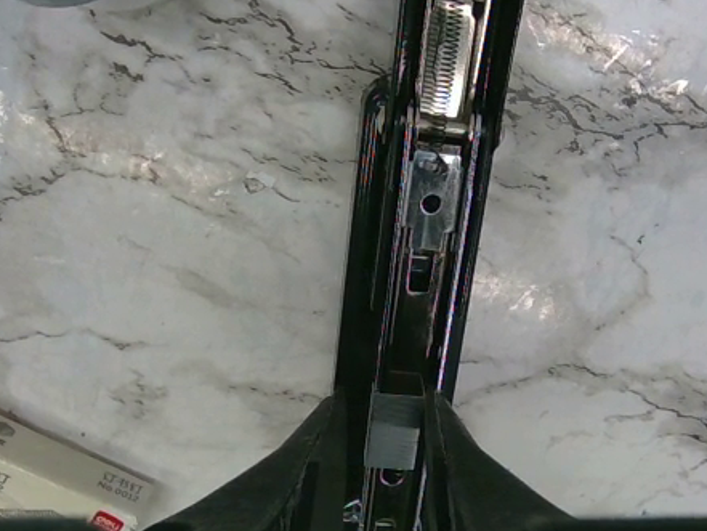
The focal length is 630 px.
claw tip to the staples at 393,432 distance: 0.8 centimetres
